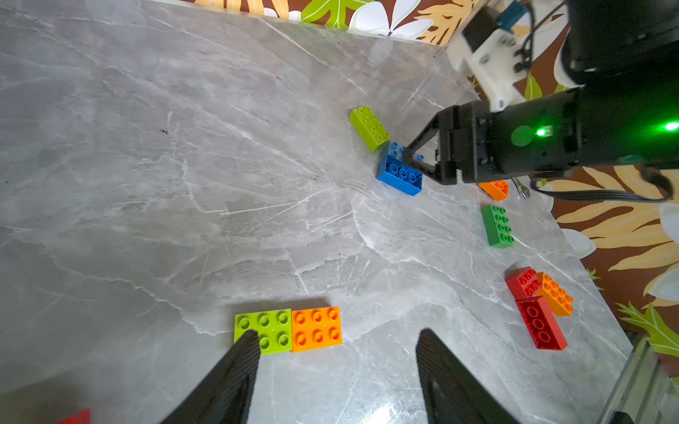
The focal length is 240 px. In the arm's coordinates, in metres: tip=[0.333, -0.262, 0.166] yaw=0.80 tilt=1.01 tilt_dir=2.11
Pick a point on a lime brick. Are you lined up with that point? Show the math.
Lime brick: at (364, 119)
Going straight down, the gripper lands at: (277, 344)
Offset right in the picture ~ 0.092 m
Offset up in the picture ~ 0.276 m
Picture right, in the arm's axes = (cos(yaw), sin(yaw)) = (cos(0.80), sin(0.80)) = (0.697, 0.717)
Picture up, in the arm's axes = (-sin(yaw), cos(yaw)) = (-0.717, 0.697)
Move = offset right * picture right + offset up * picture up = 0.092 * (0.697, 0.717) + 0.276 * (-0.717, 0.697) = (-0.134, 0.258) m
Target = tip + move = (0.333, -0.262) + (-0.134, 0.258) = (0.199, -0.004) m
Distance to move = sqrt((-0.134)**2 + 0.258**2) = 0.291 m
Lined up (within 0.02 m)? 0.291 >= 0.02, so no
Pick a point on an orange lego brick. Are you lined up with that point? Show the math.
Orange lego brick: at (317, 324)
Going straight down, the gripper lands at: (277, 344)
Offset right in the picture ~ 0.035 m
Offset up in the picture ~ 0.016 m
Picture right, in the arm's axes = (cos(yaw), sin(yaw)) = (cos(0.80), sin(0.80)) = (0.697, 0.717)
Picture up, in the arm's axes = (-sin(yaw), cos(yaw)) = (-0.717, 0.697)
Move = offset right * picture right + offset up * picture up = 0.035 * (0.697, 0.717) + 0.016 * (-0.717, 0.697) = (0.013, 0.036) m
Target = tip + move = (0.333, -0.262) + (0.013, 0.036) = (0.346, -0.226) m
Distance to move = sqrt(0.013**2 + 0.036**2) = 0.038 m
Lined up (within 0.02 m)? 0.038 >= 0.02, so no
